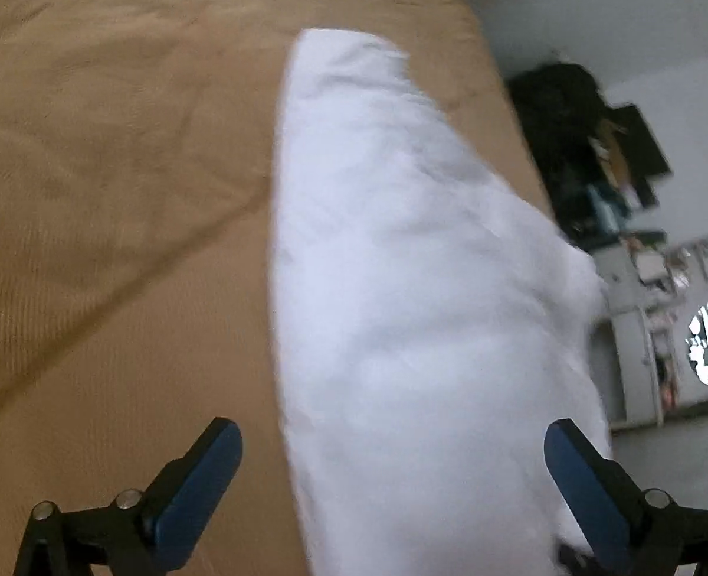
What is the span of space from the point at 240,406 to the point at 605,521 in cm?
16.1

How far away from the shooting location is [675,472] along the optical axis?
3.707ft

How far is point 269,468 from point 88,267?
0.427ft

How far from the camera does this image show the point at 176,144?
0.175m

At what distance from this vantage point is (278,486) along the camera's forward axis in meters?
0.166

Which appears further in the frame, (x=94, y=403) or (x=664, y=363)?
(x=664, y=363)

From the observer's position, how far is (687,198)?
122.5cm

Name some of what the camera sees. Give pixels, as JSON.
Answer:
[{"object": "mirror", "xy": [695, 344]}, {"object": "tan bedspread", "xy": [77, 155]}, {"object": "white puffy quilted garment", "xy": [431, 302]}]

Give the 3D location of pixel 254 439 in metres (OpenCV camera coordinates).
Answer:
(-0.052, 0.074, 0.168)

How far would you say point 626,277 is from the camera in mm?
1240

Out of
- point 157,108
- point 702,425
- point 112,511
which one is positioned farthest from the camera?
point 702,425

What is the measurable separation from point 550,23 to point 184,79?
6.702ft

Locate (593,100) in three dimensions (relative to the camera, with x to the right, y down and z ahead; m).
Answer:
(1.013, -0.857, 1.199)

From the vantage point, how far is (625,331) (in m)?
1.209

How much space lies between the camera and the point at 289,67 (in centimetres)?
25.9

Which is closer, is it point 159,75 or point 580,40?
point 159,75

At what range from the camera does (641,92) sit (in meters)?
1.437

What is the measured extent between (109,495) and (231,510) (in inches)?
2.33
